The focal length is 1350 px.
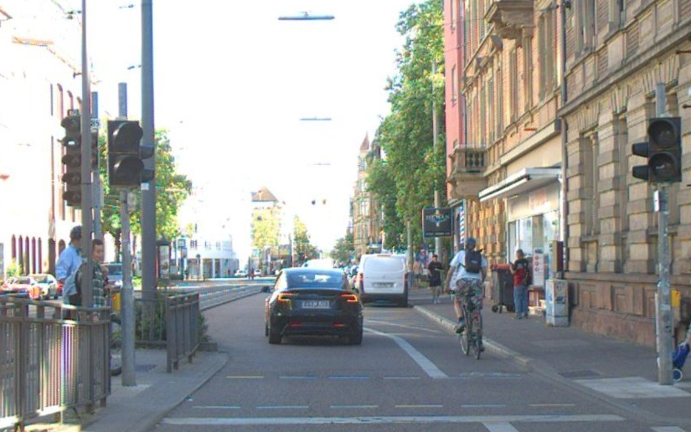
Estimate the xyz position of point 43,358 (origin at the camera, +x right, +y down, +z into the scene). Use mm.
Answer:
(-2379, 1076, 10715)

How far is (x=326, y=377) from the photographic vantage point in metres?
17.8

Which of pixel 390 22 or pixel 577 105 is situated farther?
pixel 390 22

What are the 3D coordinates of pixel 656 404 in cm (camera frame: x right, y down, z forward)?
(315, 183, 1361)

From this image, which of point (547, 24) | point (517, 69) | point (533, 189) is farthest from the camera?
point (517, 69)

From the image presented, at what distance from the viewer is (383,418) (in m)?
12.7

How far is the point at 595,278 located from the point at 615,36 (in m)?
5.05

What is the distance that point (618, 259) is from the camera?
26.3m

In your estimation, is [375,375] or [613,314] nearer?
[375,375]

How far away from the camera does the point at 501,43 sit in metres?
43.5

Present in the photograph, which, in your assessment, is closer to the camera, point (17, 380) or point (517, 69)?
point (17, 380)

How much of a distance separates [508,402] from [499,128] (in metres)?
31.4

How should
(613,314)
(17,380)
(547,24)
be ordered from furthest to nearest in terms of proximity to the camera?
(547,24), (613,314), (17,380)

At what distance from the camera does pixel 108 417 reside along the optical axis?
1229cm

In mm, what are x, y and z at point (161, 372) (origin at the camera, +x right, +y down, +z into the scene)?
(-2439, 1977, 17939)

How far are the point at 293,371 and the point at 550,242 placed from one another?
572 inches

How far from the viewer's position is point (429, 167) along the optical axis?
67.4 m

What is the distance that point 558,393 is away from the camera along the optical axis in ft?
49.4

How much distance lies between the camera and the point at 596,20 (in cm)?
2788

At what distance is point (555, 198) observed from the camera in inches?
1315

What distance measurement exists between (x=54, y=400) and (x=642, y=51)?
48.0 feet

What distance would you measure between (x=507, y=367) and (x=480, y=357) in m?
2.06

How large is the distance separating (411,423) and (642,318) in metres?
12.2
